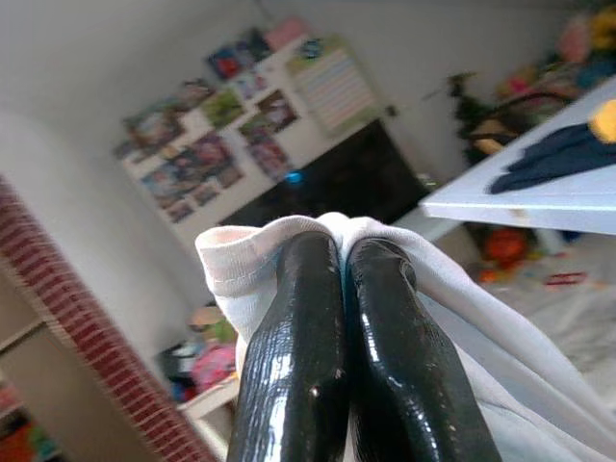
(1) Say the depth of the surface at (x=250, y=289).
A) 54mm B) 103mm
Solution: B) 103mm
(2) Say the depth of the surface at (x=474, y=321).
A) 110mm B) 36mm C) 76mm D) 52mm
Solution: A) 110mm
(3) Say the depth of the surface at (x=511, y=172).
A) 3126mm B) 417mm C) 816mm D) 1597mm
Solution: C) 816mm
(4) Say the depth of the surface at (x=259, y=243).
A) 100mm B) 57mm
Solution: A) 100mm
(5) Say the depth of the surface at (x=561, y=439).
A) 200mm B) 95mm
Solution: B) 95mm
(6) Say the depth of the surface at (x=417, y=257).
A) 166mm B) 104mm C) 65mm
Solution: B) 104mm
